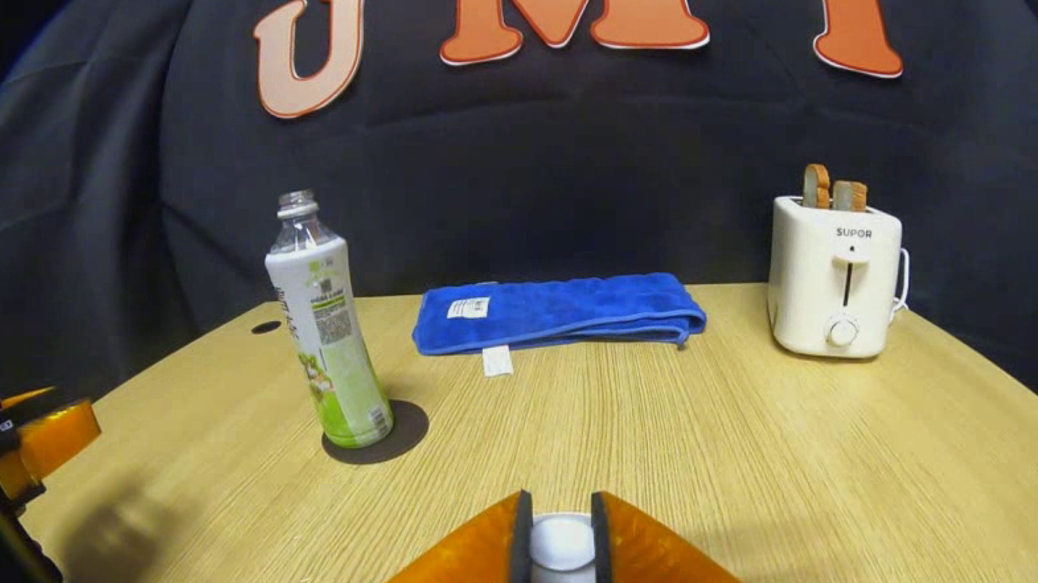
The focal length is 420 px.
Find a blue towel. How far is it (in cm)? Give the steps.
Pixel: (638, 306)
Edges: (418, 319), (699, 307)
Size in pixels = sqrt((699 - 418)^2 + (319 - 307)^2) = 281 px
True size: about 33.8 cm
Depth = focal length * true size / size in pixels = 420 * 33.8 / 281 = 50.5 cm
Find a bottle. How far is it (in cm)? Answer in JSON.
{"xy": [308, 253], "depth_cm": 23.0}
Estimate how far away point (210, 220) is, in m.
0.648
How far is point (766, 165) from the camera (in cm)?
52.2
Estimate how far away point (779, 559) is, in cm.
16.2
